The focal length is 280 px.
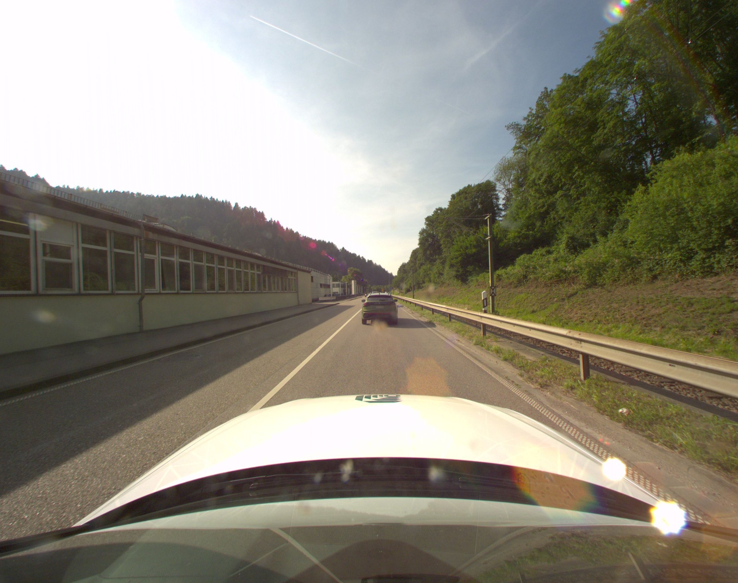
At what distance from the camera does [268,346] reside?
796cm

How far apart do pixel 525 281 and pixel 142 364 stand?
29.8 metres

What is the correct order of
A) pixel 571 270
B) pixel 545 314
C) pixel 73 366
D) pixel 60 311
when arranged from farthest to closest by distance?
pixel 571 270, pixel 545 314, pixel 60 311, pixel 73 366

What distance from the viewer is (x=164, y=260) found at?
12302 millimetres

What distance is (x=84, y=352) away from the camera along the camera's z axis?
6.62 m

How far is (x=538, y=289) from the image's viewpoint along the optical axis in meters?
24.3

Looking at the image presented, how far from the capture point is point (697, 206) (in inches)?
452

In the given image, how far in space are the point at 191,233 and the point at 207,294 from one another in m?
3.16

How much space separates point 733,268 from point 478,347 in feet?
41.6

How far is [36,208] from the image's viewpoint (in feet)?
23.7

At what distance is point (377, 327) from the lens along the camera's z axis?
1216 centimetres

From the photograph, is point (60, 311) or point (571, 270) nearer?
point (60, 311)

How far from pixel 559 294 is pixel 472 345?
17.3 meters

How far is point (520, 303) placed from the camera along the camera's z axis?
23.7 meters

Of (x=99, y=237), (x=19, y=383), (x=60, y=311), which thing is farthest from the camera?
(x=99, y=237)

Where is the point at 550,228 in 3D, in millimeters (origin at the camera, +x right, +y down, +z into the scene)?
(25833, -8864, 40420)

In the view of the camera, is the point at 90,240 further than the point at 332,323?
No

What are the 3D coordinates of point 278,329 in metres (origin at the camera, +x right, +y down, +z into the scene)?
(-4.00, 1.64, 11.59)

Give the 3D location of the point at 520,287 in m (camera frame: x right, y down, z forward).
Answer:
(14.84, -0.27, 27.95)

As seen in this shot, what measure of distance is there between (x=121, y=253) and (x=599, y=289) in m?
24.8

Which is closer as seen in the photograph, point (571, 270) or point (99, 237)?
point (99, 237)

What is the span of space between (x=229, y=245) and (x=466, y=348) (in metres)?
16.0

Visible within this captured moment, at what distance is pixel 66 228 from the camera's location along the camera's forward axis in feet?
26.4
